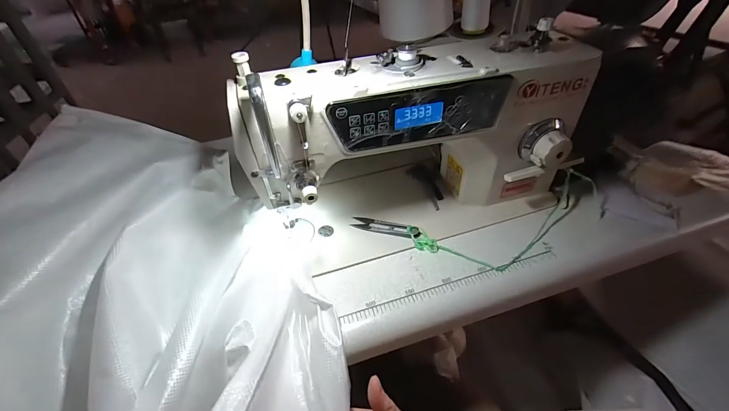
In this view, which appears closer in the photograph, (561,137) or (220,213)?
(561,137)

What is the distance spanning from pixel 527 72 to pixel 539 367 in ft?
1.824

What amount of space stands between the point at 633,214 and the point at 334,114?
417mm

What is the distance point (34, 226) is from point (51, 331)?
0.107 m

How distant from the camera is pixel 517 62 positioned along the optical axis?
1.256 feet

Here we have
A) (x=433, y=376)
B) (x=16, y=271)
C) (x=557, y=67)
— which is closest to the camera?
(x=16, y=271)

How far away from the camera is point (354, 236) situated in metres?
0.485

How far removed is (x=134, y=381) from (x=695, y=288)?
87.4cm

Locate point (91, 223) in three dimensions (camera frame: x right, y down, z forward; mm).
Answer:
(-309, 20, 385)

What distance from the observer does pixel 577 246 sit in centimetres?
45.0

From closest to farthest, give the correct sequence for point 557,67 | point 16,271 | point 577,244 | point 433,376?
point 16,271, point 557,67, point 577,244, point 433,376

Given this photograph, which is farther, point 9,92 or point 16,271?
point 9,92

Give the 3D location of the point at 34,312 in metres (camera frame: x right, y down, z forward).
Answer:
(-0.312, 0.101, 0.322)

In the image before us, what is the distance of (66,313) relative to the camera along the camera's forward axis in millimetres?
347

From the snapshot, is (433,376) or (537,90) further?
(433,376)

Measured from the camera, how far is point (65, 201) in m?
0.391

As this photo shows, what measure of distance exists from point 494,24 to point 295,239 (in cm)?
59.7

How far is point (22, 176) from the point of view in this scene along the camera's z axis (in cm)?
40.8

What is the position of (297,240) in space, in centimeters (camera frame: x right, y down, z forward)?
(-9.4, 5.0, 48.0)

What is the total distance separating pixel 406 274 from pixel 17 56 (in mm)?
1882

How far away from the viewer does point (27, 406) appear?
294 mm

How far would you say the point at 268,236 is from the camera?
1.556 feet

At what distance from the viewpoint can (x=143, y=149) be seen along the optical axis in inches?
19.75
